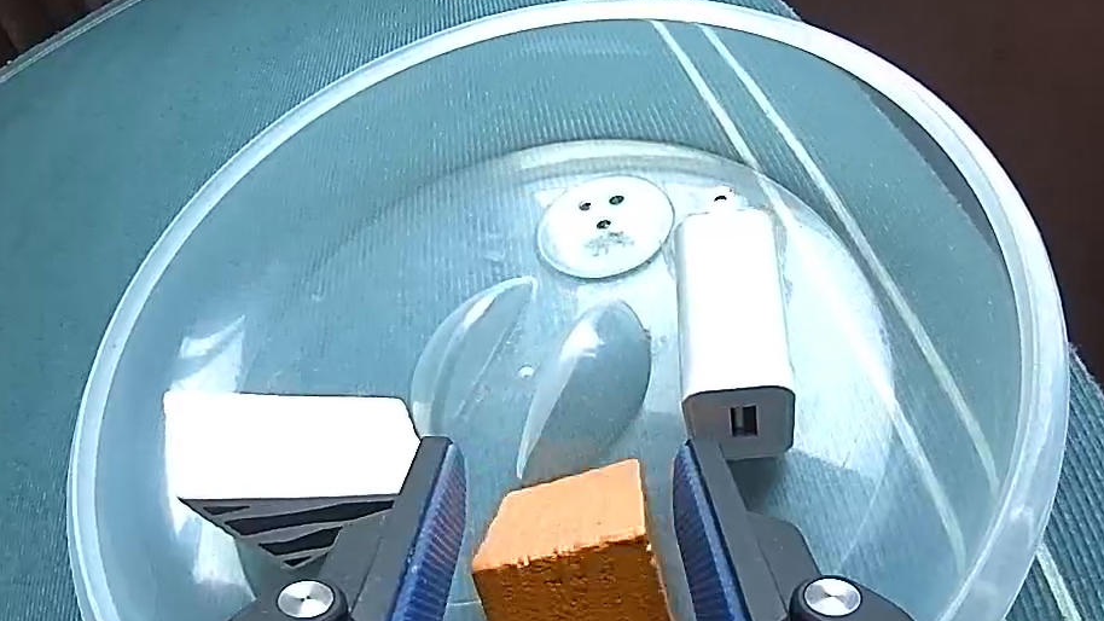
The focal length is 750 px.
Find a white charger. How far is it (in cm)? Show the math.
Location: (741, 404)
Edges: (678, 331), (783, 325)
Apparent span = sqrt((783 - 678)**2 + (331 - 325)**2) = 105 px
Actual span ~ 2.0 cm
Distance = focal length * actual span / apparent span = 750 * 2.0 / 105 = 14.3 cm
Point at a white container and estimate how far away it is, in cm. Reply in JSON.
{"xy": [412, 234], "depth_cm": 22.0}
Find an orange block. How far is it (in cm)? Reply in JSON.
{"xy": [567, 573], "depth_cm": 10.9}
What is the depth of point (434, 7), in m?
0.322
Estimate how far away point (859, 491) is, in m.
0.136
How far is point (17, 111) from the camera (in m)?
0.424
